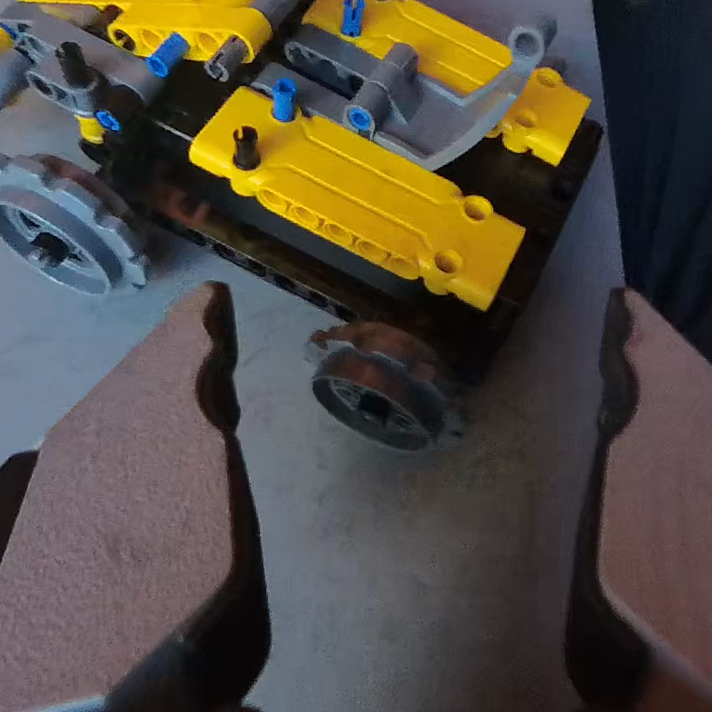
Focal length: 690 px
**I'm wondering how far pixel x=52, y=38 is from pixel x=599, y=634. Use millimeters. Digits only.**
162

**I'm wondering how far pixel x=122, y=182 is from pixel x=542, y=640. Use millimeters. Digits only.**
144

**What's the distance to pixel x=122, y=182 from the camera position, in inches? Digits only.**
6.5

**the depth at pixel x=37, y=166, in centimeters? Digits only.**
14.6

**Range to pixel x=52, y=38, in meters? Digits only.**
0.160

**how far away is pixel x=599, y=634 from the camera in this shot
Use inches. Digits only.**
2.7

